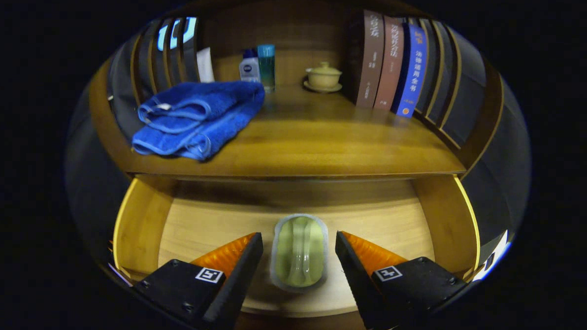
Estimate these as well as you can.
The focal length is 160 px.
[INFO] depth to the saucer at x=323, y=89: 30.3 centimeters
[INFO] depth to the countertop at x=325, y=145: 17.3 centimeters
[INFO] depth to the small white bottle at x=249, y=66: 29.6 centimeters
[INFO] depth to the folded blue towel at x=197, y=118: 15.5 centimeters
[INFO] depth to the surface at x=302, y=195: 24.5 centimeters
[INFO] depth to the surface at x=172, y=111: 16.1 centimeters
